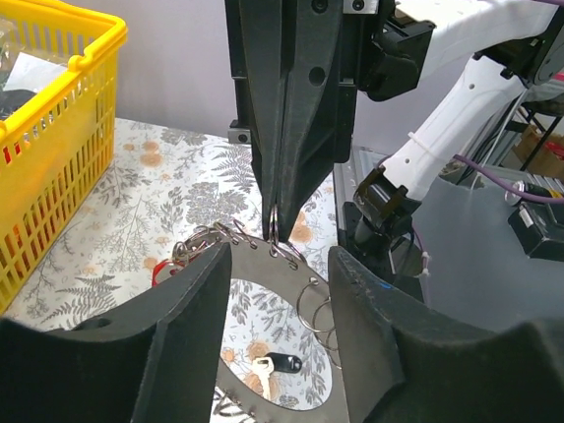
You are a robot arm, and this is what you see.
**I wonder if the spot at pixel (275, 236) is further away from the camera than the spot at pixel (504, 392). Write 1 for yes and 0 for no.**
1

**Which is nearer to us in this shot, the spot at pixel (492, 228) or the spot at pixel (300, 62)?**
The spot at pixel (300, 62)

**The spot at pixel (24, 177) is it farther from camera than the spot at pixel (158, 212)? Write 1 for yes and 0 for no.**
0

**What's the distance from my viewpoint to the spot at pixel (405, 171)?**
Approximately 52.9 cm

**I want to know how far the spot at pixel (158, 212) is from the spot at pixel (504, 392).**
Approximately 62.1 cm

